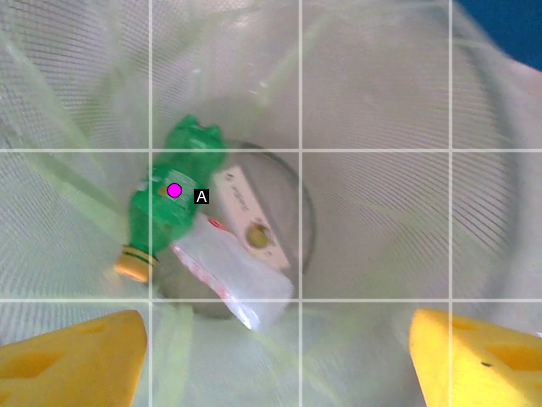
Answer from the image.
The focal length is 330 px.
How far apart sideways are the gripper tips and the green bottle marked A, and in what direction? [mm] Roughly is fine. left: 86 mm
